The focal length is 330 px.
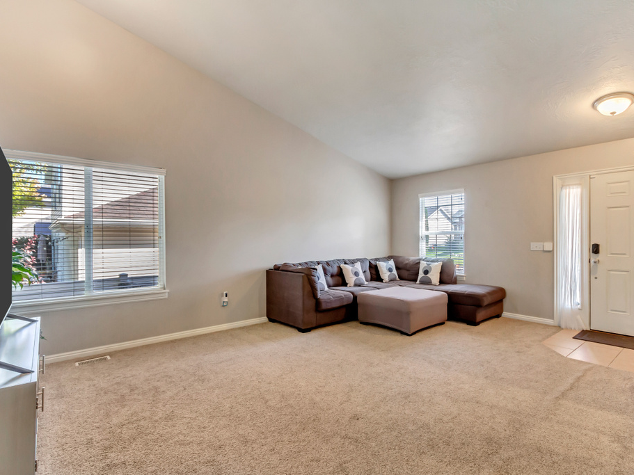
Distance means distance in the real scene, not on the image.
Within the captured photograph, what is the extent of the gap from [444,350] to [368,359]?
0.84 meters

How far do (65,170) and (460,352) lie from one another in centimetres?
436

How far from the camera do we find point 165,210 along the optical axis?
392cm

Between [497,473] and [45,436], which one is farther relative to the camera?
[45,436]

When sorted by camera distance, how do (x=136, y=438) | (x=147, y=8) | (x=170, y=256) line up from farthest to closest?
(x=170, y=256), (x=147, y=8), (x=136, y=438)

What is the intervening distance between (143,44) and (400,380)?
4.32 metres

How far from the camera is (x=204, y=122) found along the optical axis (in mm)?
4205

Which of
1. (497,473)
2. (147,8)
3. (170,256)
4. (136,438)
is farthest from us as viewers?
(170,256)

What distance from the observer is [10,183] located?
2.21 m

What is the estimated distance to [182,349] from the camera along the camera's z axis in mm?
3589

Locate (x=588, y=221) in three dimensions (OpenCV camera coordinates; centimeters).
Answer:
(341, -20, 409)

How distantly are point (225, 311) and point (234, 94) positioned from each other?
2840 millimetres

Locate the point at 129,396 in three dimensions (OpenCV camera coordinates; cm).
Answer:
(-139, 118, 254)

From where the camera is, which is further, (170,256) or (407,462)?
(170,256)

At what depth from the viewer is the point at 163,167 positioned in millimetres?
3919

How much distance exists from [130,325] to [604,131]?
18.9ft

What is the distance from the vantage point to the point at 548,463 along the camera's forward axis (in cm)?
167

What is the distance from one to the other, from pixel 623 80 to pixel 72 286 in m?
5.48

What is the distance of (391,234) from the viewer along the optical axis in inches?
262

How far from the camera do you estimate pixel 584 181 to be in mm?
4119

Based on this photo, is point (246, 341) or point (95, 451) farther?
point (246, 341)

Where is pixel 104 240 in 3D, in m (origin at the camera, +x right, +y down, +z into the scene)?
(-2.24, 0.04, 3.61)

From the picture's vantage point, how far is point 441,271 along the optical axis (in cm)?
536
